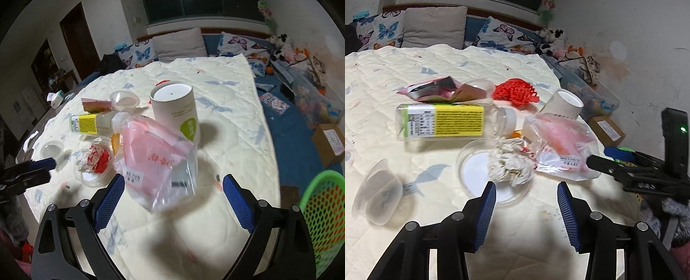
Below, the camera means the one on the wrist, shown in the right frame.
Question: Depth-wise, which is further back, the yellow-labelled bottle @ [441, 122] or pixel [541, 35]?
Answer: pixel [541, 35]

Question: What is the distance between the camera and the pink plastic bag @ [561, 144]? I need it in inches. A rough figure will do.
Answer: 9

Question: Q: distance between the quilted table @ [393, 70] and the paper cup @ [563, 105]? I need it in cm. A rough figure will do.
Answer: 40

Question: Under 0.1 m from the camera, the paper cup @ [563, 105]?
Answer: No.

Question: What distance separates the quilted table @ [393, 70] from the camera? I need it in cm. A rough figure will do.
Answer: 29

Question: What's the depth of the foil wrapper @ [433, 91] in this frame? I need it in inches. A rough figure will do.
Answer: 7

